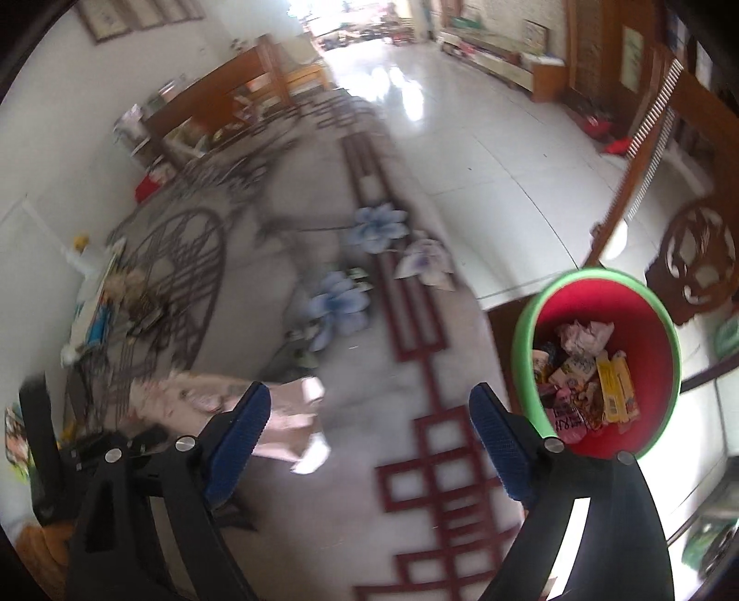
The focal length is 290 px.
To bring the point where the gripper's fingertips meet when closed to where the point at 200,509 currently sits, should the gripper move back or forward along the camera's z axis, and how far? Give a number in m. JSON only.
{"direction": "back", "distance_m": 0.084}

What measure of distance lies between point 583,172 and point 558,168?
16.6cm

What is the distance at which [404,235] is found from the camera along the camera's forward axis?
0.856ft

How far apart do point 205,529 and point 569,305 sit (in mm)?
421

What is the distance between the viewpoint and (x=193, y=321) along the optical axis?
296 mm

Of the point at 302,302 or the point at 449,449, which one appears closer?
the point at 449,449

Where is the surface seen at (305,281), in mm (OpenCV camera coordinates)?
(-63, -29, 270)

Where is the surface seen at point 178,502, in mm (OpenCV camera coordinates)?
(-47, 47, 46)

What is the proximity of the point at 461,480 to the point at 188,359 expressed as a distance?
0.299m

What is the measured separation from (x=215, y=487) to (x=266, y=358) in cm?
19.1

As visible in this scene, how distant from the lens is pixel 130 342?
0.306 m

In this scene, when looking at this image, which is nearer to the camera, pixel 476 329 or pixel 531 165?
pixel 476 329

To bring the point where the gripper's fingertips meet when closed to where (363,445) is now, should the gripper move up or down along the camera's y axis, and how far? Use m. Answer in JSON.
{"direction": "down", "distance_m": 0.061}

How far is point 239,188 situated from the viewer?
398mm

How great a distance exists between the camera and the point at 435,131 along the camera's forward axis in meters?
1.538

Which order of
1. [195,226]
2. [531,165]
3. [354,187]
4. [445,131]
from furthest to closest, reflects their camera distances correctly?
[445,131]
[531,165]
[195,226]
[354,187]

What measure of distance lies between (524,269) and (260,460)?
3.612 ft

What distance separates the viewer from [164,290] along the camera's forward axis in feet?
1.136

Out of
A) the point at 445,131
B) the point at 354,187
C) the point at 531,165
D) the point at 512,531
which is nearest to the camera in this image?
the point at 512,531

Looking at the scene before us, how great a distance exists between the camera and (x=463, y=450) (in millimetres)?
170

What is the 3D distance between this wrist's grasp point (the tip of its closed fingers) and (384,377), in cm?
8.2

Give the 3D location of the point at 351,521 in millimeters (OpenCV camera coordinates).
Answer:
(-14, 153, 166)

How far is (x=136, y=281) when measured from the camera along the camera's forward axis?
31.7 centimetres

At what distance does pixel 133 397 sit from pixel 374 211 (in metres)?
0.296

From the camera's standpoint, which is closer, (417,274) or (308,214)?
(417,274)

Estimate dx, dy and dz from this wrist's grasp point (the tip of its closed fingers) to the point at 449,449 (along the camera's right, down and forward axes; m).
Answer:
(0.053, 0.057, 0.044)

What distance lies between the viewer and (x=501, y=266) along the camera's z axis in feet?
3.376
